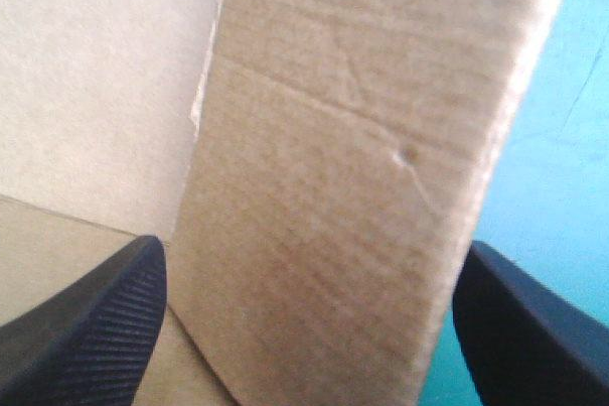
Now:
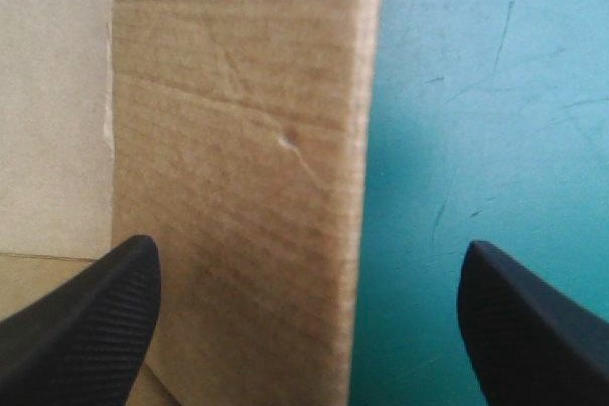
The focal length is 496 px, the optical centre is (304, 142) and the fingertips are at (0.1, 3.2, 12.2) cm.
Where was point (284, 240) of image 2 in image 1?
[378, 253]
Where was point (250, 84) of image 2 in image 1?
[371, 95]
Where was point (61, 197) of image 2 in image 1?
[123, 165]
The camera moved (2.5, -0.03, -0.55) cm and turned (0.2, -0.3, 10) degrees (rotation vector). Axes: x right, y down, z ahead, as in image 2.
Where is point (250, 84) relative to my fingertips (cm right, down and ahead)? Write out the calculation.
Same point in image 1: (371, 95)
Lens distortion: small
With the camera's turn undone = (371, 95) rotated by (-0.2, 0.3, -10) degrees = (365, 86)
Shift in x = 365 - 250 = 115 px
Pixels from centre = 365 - 304 = 61 px
Depth = (focal length * move right - pixels from centre * move ahead) / shift = (496 * 2.5 - 61 * (-0.55)) / 115 = (1240 - (-33.55)) / 115 = 1273.55 / 115 = 11.1 cm
Right of the camera = (x - centre x) * depth / focal length = (250 - 304) * 11.1 / 496 = -1.2 cm
Down from the camera = (y - centre y) * depth / focal length = (84 - 142) * 11.1 / 496 = -1.3 cm
Offset = (right, down, depth) - fingertips = (-1.2, -1.3, 11.1) - (0.1, 3.2, 12.2) = (-1.3, -4.5, -1.1) cm
Would closing now pinch that exact spot? no
